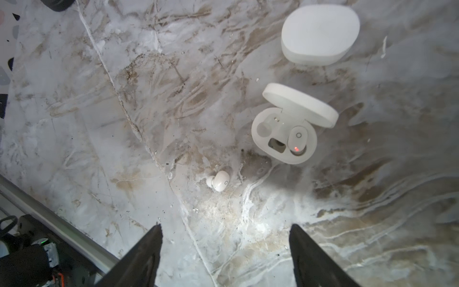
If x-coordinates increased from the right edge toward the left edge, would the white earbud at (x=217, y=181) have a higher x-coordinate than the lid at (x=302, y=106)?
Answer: yes
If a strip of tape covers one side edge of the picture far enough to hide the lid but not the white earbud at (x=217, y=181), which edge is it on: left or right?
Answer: right
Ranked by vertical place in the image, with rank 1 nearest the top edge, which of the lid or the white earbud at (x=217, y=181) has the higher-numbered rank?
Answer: the white earbud
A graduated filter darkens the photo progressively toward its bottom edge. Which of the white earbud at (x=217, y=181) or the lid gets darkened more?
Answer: the white earbud
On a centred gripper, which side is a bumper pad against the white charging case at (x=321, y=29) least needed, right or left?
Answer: left
